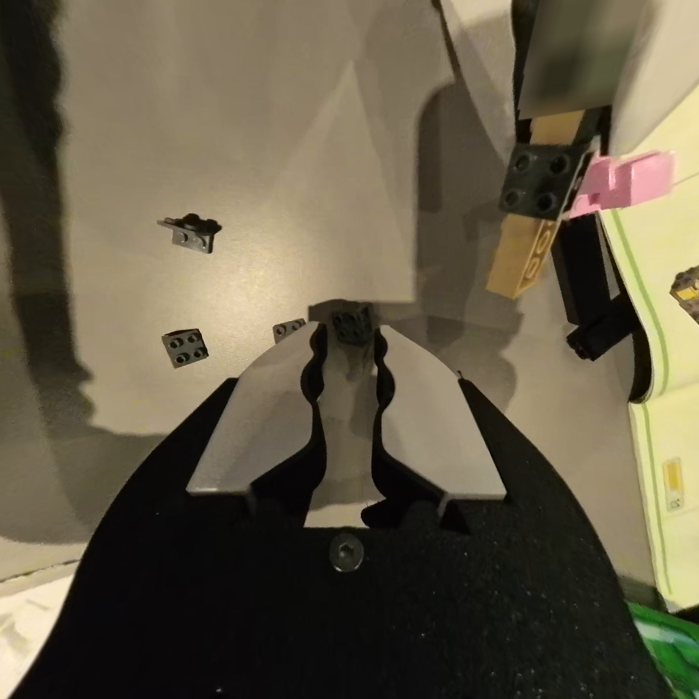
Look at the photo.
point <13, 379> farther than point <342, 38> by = 0.049 m
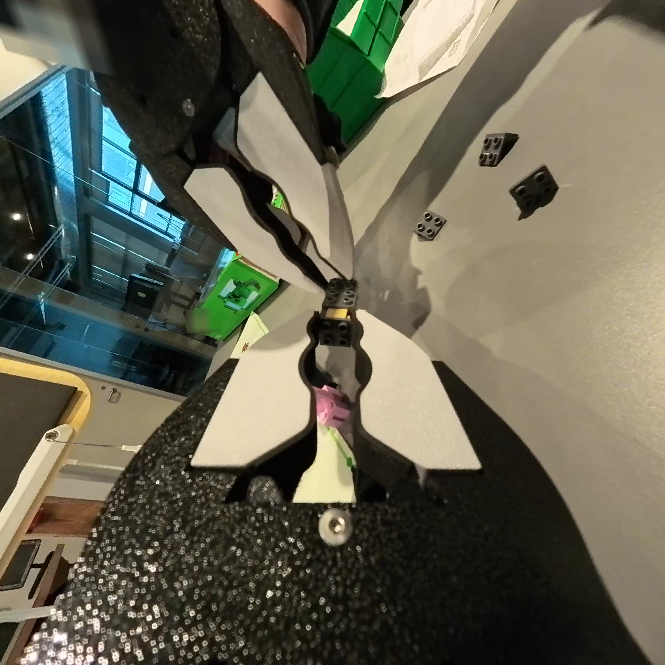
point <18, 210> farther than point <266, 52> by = 3.432 m
